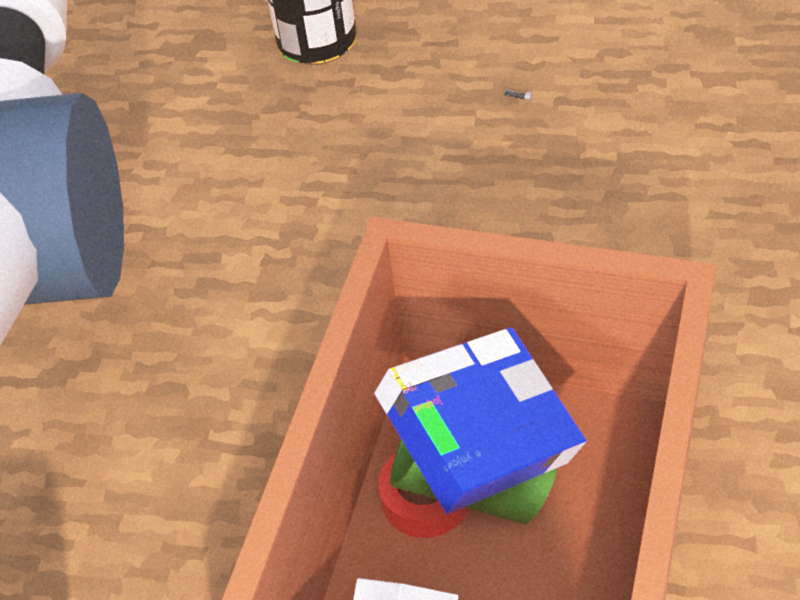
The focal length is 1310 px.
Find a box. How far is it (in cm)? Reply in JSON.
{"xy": [479, 418], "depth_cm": 67.9}
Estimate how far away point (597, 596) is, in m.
0.73
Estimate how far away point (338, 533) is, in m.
0.75
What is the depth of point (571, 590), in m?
0.73
